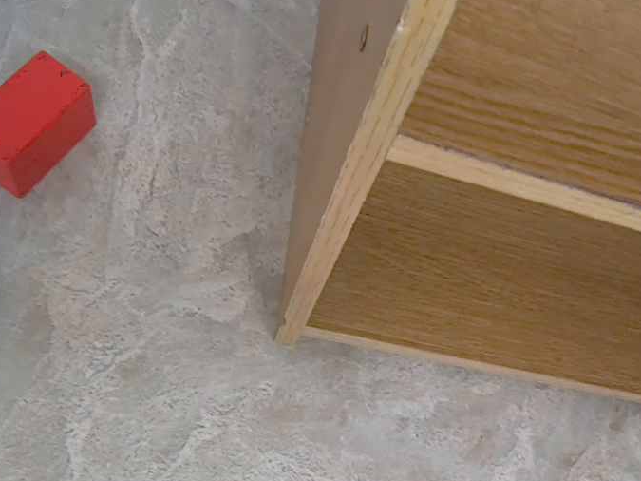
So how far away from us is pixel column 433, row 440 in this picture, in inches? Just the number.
12.8
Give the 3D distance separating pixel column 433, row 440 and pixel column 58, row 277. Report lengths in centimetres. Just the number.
20.1
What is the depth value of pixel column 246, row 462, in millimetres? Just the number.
303
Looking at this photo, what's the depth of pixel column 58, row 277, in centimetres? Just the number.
32.6
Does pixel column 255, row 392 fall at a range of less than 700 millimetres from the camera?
Yes.
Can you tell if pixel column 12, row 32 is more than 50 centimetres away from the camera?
No.
